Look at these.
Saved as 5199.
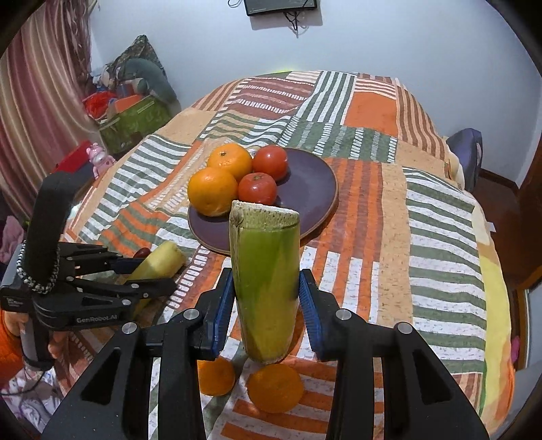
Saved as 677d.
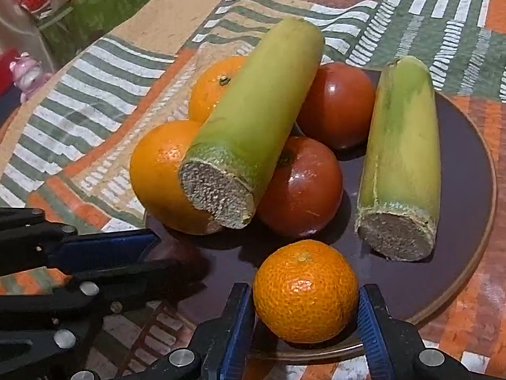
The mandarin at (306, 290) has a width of 3.6 cm.
